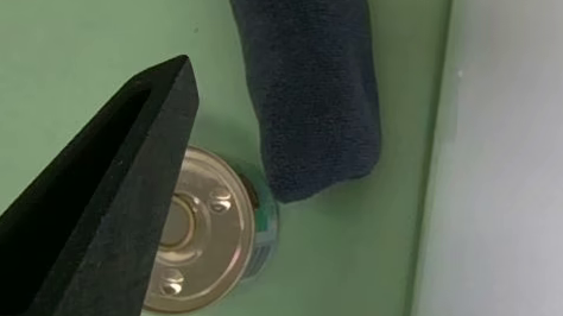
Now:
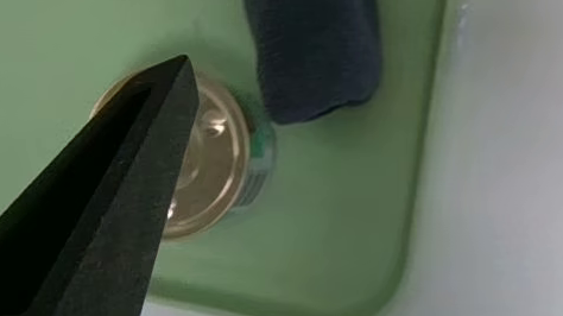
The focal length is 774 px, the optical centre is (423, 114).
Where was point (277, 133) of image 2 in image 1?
[281, 209]
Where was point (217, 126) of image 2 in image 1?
[224, 202]
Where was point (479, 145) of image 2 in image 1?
[478, 214]
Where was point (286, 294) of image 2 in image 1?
out of view
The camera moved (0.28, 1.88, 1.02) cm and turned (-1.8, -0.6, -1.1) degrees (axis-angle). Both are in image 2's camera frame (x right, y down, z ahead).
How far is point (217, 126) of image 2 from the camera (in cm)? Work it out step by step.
In image 1: (224, 202)
Lens distortion: small
With the camera's turn undone = (224, 202) rotated by (1.8, 0.6, 1.1) degrees = (232, 174)
Shift in y = 174 - 126 = 48 px
Pixels from centre = 174 - 114 = 60 px
Depth = (focal length * move down - pixels from centre * move ahead) / shift = (774 * 1.88 - 60 * 1.02) / 48 = (1455.12 - 61.2) / 48 = 1393.92 / 48 = 29.0 cm
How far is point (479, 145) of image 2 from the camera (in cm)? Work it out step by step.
In image 1: (478, 214)
Lens distortion: small
With the camera's turn undone = (478, 214) rotated by (1.8, 0.6, 1.1) degrees = (484, 191)
Shift in y = 191 - 145 = 46 px
Pixels from centre = 191 - 114 = 77 px
Depth = (focal length * move down - pixels from centre * move ahead) / shift = (774 * 1.88 - 77 * 1.02) / 46 = (1455.12 - 78.54) / 46 = 1376.58 / 46 = 29.9 cm
